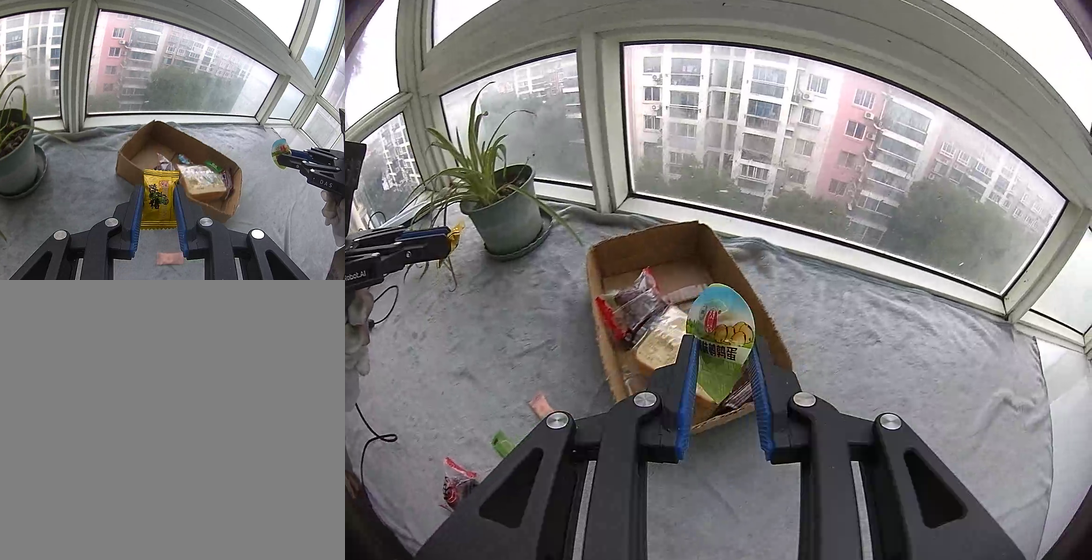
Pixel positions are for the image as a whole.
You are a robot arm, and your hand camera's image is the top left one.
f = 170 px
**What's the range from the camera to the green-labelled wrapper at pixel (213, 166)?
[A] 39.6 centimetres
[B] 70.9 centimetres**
A

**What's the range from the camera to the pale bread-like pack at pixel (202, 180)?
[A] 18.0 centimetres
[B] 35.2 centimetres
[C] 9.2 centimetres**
B

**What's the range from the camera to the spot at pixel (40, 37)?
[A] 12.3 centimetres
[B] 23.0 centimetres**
B

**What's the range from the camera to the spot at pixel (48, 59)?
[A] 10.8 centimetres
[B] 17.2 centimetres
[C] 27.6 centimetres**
C

